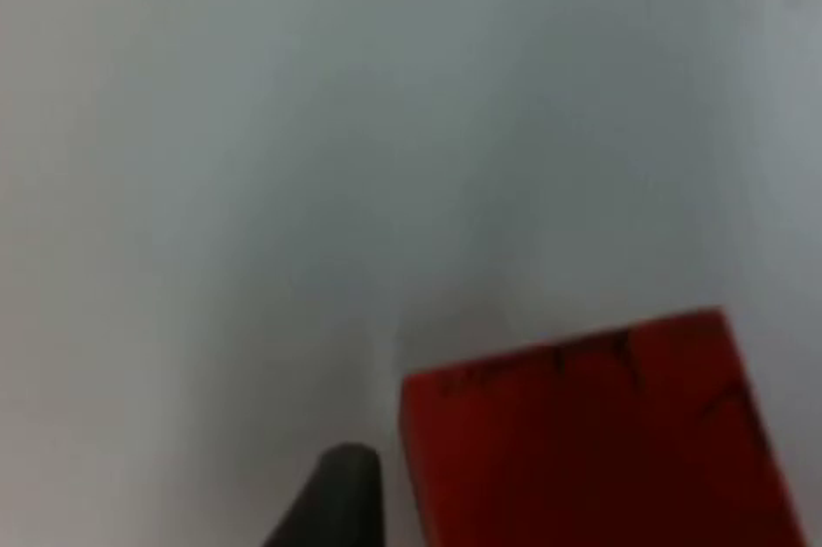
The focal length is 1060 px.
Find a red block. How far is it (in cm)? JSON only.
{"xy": [607, 474], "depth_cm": 14.6}
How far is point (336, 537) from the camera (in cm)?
9.1
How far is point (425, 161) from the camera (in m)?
0.215
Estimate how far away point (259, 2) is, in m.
0.226
